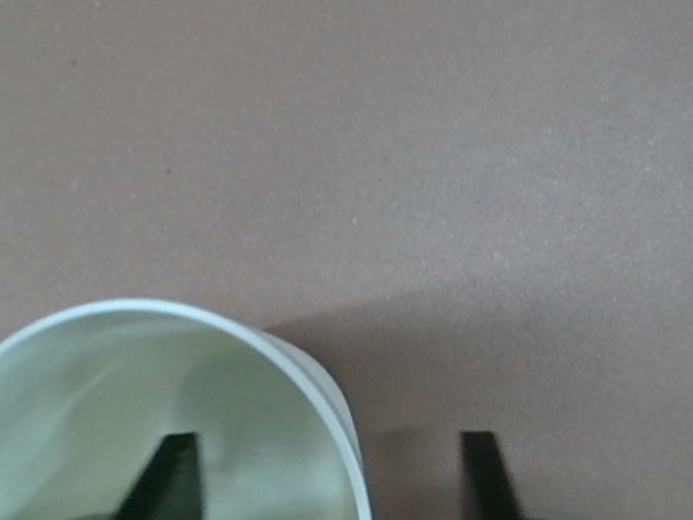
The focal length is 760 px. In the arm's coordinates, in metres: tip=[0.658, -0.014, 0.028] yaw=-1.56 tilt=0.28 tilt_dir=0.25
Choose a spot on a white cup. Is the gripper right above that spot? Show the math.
White cup: at (40, 442)
Spot straight below the gripper: (342, 442)
Error right in the image ≈ -0.056 m
Error up in the image ≈ 0.009 m
Image right, in the arm's axes = (cos(yaw), sin(yaw)) = (cos(-1.56), sin(-1.56)) = (0.011, -1.000)
Image up, in the arm's axes = (-sin(yaw), cos(yaw)) = (1.000, 0.011)
Move = error right · image right + error up · image up = -0.056 · (0.011, -1.000) + 0.009 · (1.000, 0.011) = (0.008, 0.056) m
New position = tip + move = (0.658, -0.014) + (0.008, 0.056) = (0.666, 0.042) m
Length of the move = √(0.008² + 0.056²) = 0.057 m
Lined up (within 0.02 m)? 0.057 ≥ 0.02, so no
